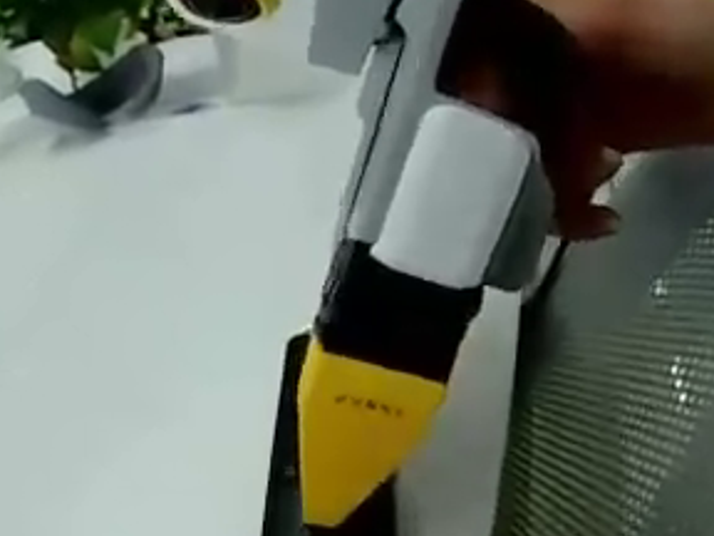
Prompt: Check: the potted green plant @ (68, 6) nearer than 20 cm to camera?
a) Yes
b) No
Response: b

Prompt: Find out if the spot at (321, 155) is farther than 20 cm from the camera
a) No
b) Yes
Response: b

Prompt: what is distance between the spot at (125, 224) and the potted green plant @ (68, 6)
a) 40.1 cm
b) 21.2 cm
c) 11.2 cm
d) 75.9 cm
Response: a

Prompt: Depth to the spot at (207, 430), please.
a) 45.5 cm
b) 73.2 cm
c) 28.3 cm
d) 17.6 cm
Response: d

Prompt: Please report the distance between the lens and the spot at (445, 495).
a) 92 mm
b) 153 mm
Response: b

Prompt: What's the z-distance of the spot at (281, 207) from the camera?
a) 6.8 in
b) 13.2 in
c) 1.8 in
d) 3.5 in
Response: b

